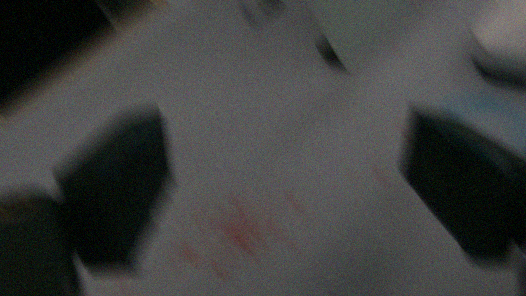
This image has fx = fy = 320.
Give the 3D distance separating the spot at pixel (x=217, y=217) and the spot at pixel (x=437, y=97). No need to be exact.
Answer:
14 cm
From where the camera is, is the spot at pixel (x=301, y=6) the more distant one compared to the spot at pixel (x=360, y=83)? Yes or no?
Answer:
yes
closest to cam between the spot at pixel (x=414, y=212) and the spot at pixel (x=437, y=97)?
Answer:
the spot at pixel (x=414, y=212)
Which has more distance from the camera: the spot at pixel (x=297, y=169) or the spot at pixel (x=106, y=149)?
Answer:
the spot at pixel (x=297, y=169)
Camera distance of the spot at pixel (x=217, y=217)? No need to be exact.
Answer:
18 cm
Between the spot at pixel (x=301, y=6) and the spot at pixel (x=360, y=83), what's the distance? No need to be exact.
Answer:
12 cm
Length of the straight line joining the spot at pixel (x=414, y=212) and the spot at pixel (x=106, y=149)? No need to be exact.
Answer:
13 cm
